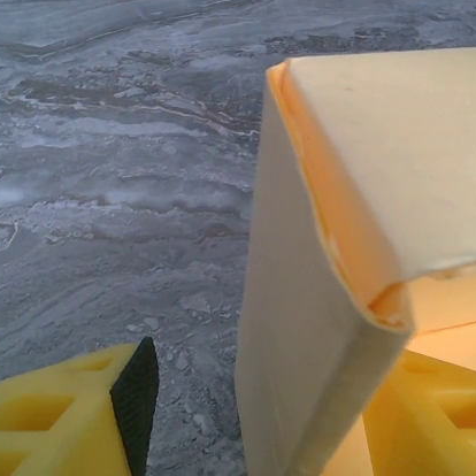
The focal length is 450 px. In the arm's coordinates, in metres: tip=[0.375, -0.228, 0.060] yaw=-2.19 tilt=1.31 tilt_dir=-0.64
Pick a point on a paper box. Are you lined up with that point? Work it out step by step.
Paper box: at (432, 212)
Going straight down, the gripper lands at: (254, 370)
Offset right in the image ≈ 0.016 m
Offset up in the image ≈ -0.011 m, after correcting for the viewing angle (in raw pixels, the point is above the landing spot)
Image right, in the arm's axes = (cos(yaw), sin(yaw)) = (cos(-2.19), sin(-2.19)) = (-0.580, -0.814)
Image up, in the arm's axes = (-sin(yaw), cos(yaw)) = (0.814, -0.580)
Move = offset right · image right + offset up · image up = 0.016 · (-0.580, -0.814) + (-0.011) · (0.814, -0.580) = (-0.018, -0.007) m
New position = tip + move = (0.375, -0.228) + (-0.018, -0.007) = (0.357, -0.235) m
Distance to move = √((-0.018)² + (-0.007)²) = 0.019 m
Lined up (within 0.02 m)? 0.019 < 0.02, so yes
